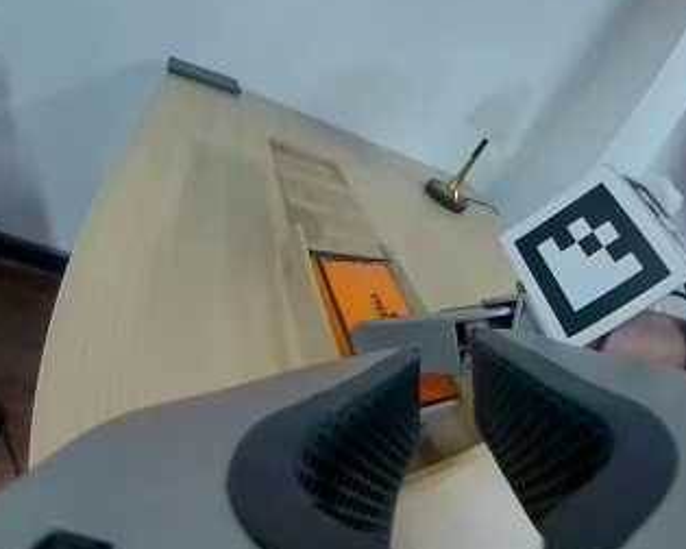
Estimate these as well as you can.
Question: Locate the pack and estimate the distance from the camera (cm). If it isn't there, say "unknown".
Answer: <353, 286>, 29.2 centimeters

